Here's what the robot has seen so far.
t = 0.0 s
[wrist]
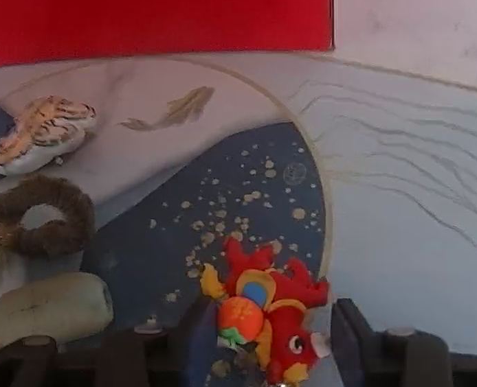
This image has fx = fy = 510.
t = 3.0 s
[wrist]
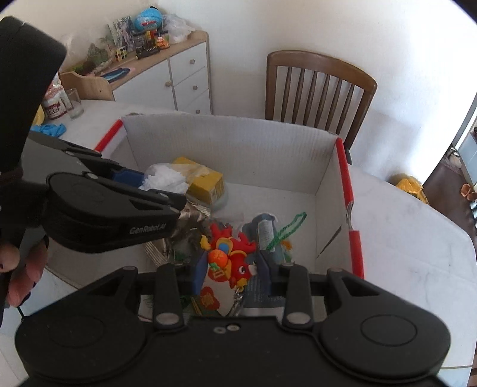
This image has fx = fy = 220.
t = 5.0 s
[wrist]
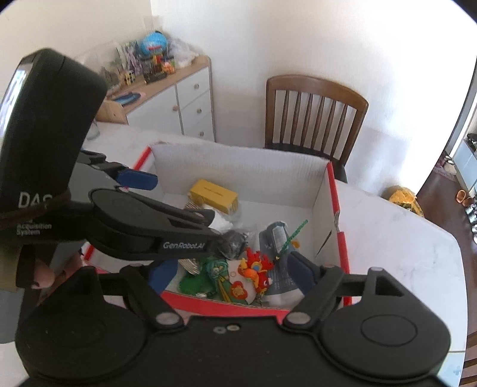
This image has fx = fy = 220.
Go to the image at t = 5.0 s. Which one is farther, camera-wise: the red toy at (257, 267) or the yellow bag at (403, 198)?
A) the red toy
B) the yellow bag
B
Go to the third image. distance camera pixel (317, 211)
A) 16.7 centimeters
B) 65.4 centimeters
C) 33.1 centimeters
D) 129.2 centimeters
C
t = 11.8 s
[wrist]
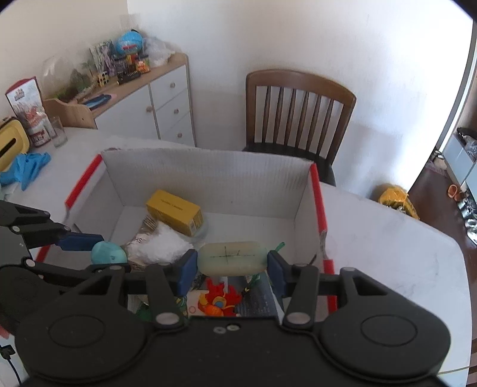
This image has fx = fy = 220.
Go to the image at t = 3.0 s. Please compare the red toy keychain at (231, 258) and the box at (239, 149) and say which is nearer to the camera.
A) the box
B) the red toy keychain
B
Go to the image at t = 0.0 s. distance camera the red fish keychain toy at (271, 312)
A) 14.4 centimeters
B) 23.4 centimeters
A
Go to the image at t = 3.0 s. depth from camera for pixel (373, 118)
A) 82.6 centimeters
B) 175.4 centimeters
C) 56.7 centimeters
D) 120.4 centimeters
A
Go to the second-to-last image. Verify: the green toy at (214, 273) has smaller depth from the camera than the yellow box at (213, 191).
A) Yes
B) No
A
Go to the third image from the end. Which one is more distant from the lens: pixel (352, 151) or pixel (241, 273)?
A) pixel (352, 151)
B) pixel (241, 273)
A
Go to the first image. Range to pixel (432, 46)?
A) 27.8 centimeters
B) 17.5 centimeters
A
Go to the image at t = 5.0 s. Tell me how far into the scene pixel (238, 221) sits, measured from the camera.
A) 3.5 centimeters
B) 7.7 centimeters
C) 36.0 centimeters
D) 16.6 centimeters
C
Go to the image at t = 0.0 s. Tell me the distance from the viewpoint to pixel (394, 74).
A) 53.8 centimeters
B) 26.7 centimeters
B
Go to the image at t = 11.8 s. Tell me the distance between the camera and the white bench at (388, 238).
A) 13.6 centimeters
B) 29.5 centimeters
B
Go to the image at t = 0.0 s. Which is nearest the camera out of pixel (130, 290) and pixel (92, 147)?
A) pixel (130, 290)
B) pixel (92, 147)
A
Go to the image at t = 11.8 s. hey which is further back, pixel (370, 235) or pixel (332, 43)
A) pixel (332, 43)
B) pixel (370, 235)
A
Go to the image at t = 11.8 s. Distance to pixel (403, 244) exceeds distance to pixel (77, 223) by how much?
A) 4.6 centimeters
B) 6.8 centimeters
B
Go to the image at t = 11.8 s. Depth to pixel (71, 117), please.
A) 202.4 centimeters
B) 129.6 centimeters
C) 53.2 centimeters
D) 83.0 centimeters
C
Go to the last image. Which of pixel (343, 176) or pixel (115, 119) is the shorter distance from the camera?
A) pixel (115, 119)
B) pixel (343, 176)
A
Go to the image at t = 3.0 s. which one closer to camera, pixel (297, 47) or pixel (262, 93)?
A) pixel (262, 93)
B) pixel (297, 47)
B
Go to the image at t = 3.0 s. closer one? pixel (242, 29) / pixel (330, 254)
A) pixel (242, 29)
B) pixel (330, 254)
B
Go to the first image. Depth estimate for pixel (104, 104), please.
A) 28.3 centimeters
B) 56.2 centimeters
A
